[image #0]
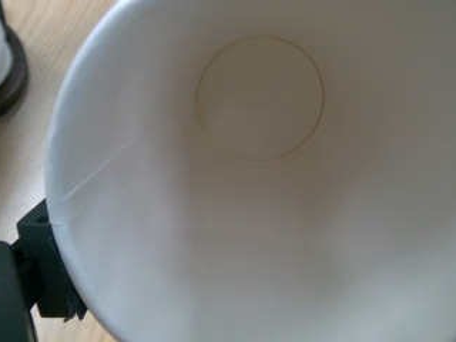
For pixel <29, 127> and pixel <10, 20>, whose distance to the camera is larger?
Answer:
pixel <10, 20>
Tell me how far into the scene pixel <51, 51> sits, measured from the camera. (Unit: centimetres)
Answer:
22.5 centimeters
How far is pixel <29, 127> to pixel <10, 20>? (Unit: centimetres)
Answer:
9.8 centimeters
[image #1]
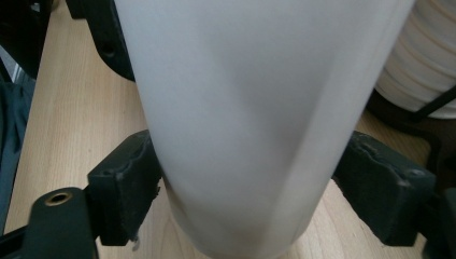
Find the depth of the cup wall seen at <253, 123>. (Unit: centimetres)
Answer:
5.3 centimeters
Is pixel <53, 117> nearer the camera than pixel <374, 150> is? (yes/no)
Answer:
no
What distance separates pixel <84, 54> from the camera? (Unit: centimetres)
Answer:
24.7 centimeters
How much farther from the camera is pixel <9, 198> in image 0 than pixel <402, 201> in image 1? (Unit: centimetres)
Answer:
10.8 centimeters
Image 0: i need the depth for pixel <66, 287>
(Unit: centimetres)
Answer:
6.4 centimeters
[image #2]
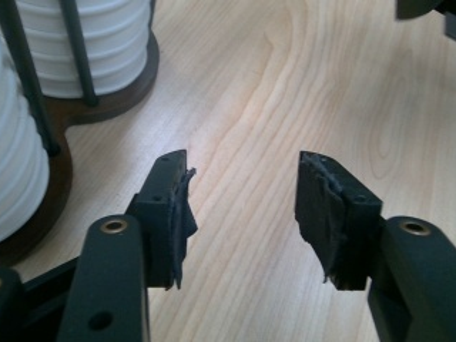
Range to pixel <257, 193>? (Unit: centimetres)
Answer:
20.4 centimeters
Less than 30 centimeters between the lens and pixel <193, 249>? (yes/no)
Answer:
yes
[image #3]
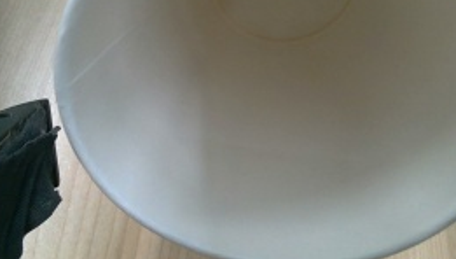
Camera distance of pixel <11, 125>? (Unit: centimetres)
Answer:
6.9 centimeters
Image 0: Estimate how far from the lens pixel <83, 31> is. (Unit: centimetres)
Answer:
24.3 centimeters
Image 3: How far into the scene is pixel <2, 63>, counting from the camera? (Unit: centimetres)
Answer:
18.8 centimeters
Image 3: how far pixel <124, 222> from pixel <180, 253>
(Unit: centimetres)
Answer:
3.0 centimeters
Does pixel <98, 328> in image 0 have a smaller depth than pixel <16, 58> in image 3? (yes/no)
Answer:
yes
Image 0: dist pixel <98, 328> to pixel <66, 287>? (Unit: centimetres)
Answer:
11.8 centimeters
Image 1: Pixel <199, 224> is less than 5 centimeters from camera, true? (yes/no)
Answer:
no
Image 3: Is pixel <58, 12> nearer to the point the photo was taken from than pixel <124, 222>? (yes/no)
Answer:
no
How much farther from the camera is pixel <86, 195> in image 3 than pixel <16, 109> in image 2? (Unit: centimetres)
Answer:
6.2 centimeters
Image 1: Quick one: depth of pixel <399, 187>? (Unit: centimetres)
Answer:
6.3 centimeters
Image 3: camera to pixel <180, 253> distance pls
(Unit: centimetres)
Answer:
18.0 centimeters
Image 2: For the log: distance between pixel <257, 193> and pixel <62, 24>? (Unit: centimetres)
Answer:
14.2 centimeters
